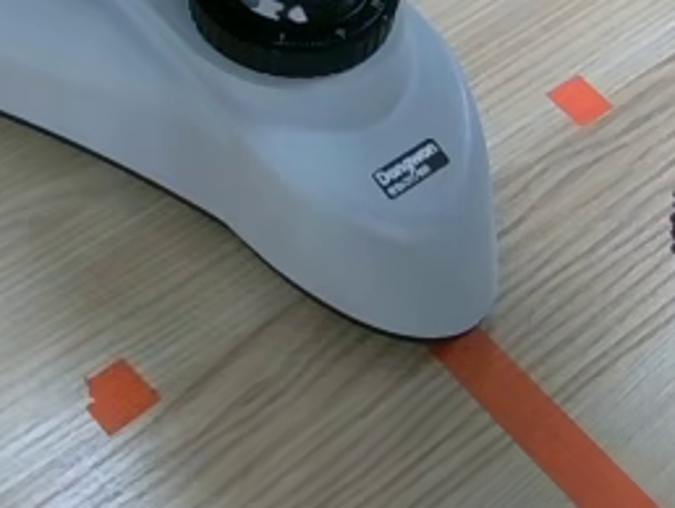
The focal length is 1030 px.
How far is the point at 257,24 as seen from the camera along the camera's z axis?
0.30m

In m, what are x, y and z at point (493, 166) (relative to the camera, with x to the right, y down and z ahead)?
(0.057, -0.033, 0.393)

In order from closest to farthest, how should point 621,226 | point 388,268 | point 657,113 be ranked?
point 388,268 < point 621,226 < point 657,113

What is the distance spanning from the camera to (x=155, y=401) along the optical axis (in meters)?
0.32

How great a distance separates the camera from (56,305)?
0.34 m

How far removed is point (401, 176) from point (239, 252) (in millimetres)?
73

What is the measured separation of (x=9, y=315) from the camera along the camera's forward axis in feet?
1.09

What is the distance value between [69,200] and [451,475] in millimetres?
159

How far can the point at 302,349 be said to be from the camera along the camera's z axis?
0.34m

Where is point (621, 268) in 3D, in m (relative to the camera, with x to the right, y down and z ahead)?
(0.097, 0.004, 0.374)

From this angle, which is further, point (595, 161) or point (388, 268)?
point (595, 161)

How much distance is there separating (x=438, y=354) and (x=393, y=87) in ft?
0.29

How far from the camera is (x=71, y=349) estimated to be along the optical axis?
1.077 ft

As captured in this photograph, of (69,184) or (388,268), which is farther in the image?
(69,184)

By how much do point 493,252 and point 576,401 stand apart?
0.05 meters

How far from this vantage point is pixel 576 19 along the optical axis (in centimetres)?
44.3

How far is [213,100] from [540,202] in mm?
138

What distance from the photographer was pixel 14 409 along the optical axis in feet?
1.03

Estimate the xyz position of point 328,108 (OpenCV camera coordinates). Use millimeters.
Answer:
(-3, -44, 308)

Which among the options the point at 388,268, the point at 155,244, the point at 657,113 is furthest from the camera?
the point at 657,113

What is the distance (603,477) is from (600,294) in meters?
0.07

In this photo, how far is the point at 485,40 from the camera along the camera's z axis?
1.410ft

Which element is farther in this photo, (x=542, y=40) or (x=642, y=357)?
(x=542, y=40)
